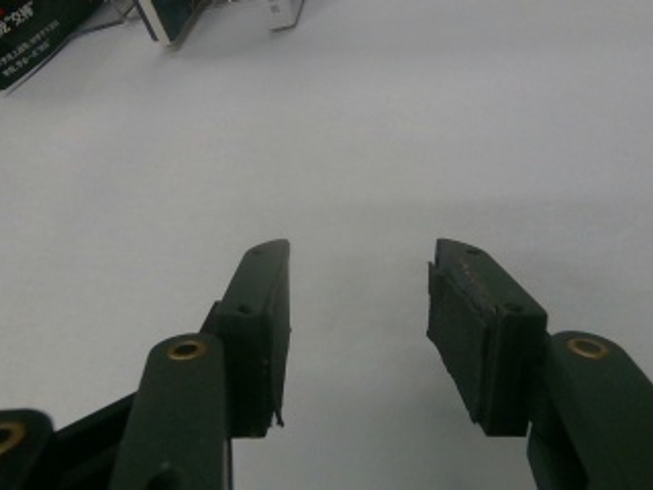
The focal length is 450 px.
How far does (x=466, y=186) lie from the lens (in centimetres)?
16.0

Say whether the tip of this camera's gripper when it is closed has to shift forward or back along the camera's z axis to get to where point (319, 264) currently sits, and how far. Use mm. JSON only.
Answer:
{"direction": "forward", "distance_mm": 46}

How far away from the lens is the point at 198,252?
0.584 feet

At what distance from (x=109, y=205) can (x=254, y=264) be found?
15.5 cm

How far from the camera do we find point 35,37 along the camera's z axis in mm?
325

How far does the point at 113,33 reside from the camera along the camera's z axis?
0.336 m

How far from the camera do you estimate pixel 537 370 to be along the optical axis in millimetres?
69

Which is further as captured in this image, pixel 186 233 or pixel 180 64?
pixel 180 64

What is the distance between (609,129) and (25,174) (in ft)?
0.950

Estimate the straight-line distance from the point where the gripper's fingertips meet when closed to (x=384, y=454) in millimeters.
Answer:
50

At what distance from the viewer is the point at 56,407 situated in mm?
154

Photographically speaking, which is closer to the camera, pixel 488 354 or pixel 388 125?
pixel 488 354

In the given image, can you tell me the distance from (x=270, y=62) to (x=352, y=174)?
0.357 feet

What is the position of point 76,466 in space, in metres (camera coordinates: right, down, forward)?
(-0.034, 0.030, 0.060)

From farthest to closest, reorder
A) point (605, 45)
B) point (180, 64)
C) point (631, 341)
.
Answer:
point (180, 64), point (605, 45), point (631, 341)

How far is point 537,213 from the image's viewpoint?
0.146m

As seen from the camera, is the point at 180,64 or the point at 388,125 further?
the point at 180,64

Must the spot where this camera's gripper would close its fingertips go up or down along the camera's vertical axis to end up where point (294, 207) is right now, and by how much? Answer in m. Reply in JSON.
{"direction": "up", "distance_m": 0.022}

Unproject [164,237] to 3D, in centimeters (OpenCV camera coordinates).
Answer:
(-6.9, -0.3, 18.9)

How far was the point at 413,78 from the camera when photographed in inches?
8.02

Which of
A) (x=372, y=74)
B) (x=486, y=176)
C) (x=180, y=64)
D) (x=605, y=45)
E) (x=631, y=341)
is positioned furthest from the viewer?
(x=180, y=64)

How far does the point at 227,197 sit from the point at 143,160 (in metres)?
0.065

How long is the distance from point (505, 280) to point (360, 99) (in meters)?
0.148

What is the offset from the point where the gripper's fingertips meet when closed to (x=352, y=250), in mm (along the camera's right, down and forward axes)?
(1, -5, 46)

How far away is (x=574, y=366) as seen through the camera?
0.203 ft

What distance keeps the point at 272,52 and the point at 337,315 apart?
0.577 feet

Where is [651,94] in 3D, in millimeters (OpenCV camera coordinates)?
(118, -54, 161)
